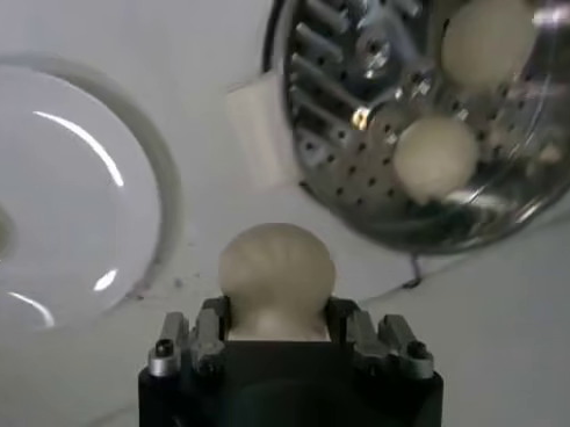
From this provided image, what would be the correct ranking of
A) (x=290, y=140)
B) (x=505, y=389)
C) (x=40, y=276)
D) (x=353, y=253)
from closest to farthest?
(x=290, y=140) → (x=40, y=276) → (x=353, y=253) → (x=505, y=389)

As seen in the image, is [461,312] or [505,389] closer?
[461,312]

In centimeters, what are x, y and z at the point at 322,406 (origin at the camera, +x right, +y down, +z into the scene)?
(1.2, 6.4, 12.7)

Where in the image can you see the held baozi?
(276,275)

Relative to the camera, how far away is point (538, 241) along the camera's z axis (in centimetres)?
62.7

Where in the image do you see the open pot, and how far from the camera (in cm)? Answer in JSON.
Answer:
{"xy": [377, 186], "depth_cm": 38.5}

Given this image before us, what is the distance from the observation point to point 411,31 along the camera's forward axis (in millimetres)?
351

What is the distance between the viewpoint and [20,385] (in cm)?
50.7

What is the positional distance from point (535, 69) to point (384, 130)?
16.3 cm

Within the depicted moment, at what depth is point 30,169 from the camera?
43.2 centimetres

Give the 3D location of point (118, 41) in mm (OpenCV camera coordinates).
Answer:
(-189, -196, 420)

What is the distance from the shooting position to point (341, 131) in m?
0.363

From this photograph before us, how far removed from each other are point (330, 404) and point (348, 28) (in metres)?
0.311

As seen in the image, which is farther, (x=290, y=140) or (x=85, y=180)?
(x=85, y=180)

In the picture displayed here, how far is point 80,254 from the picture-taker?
47.3 centimetres

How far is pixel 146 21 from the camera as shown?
1.382 ft

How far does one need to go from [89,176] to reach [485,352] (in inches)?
26.87

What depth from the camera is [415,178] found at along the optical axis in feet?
1.175

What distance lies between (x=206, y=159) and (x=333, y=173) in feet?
0.603
